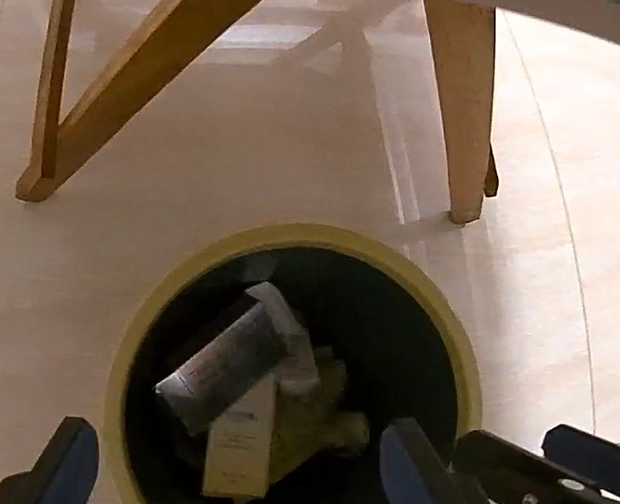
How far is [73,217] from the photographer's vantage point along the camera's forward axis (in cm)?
52.1

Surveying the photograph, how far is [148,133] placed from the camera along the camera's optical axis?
55.9 centimetres

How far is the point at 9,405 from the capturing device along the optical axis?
464mm

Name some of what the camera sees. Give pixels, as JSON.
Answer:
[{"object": "white carton", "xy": [244, 447]}, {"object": "grey box", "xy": [231, 360]}]

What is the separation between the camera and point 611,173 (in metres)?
0.697

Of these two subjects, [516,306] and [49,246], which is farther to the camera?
[516,306]

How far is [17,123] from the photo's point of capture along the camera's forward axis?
530 millimetres

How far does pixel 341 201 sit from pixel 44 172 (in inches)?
12.83

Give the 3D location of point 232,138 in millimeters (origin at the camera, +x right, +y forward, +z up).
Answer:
(-88, 578, 133)

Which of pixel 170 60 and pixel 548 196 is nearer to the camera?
pixel 170 60

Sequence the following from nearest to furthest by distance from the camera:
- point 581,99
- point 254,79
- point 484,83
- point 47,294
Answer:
point 484,83
point 47,294
point 254,79
point 581,99

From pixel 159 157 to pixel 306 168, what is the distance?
16.9 cm

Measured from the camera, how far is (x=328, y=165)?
595mm

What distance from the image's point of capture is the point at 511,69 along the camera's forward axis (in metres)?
0.696

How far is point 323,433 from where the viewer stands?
0.458 m

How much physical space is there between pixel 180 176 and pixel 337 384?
28.3 cm

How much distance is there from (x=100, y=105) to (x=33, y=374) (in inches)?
11.92

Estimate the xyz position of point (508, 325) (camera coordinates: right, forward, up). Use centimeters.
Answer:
(24.9, 60.0, -8.8)
